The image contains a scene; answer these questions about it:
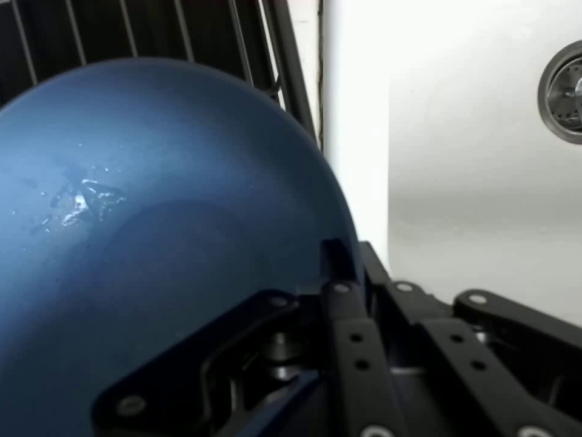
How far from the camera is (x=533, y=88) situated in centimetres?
51.1

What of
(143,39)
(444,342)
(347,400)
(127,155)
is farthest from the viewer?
(143,39)

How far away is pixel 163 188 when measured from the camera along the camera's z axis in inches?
8.46

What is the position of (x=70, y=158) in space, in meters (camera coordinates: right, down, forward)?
(-0.098, -0.026, 0.191)

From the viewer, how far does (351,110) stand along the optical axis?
312 millimetres

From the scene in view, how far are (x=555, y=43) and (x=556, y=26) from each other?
0.017 meters

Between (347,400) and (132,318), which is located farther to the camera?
(132,318)

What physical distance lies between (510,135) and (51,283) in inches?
19.26

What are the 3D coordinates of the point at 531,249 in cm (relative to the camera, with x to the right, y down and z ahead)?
(27.4, 3.6, 52.4)

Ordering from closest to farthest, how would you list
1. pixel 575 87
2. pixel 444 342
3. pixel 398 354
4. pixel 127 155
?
pixel 444 342 < pixel 398 354 < pixel 127 155 < pixel 575 87

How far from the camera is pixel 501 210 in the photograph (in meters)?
0.520

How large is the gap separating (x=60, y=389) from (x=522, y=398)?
189 mm

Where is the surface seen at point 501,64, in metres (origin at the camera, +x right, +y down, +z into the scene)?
(0.230, -0.168, 0.502)

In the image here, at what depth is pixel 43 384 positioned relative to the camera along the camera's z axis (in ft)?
0.623

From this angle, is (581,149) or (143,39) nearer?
(143,39)

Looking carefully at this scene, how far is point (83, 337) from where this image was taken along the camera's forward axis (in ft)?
0.681

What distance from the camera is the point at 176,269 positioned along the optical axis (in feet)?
0.720

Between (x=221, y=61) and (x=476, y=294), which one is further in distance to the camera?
(x=221, y=61)

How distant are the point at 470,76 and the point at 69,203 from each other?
1.469 ft

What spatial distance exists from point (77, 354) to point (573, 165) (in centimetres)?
53.8

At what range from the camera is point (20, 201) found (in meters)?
0.187

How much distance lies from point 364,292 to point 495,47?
461 mm

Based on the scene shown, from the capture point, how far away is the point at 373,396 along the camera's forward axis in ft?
0.259
